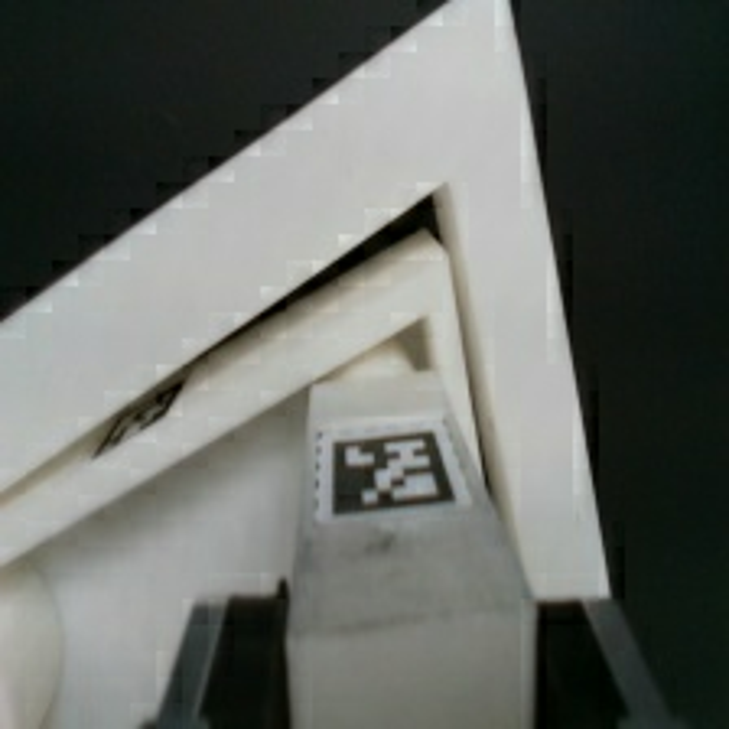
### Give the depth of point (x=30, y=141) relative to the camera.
0.134m

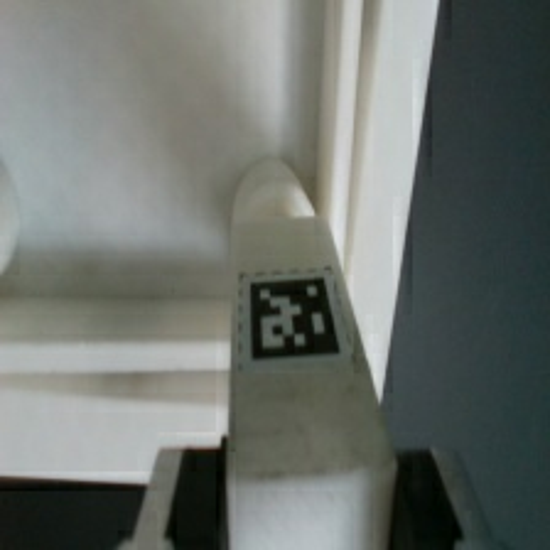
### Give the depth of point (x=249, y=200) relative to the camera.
0.149m

